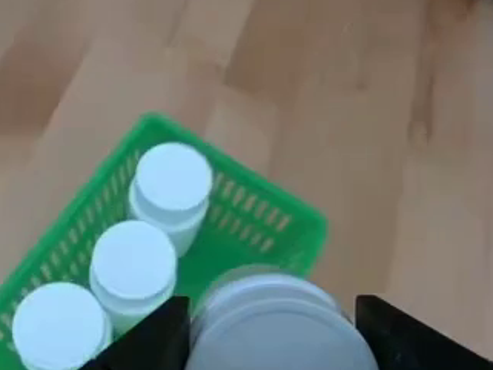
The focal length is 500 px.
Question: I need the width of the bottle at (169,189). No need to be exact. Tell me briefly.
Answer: The bottle at (169,189): about 36 mm.

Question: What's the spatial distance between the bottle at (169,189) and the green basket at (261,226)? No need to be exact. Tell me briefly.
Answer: Roughly 70 mm in a straight line.

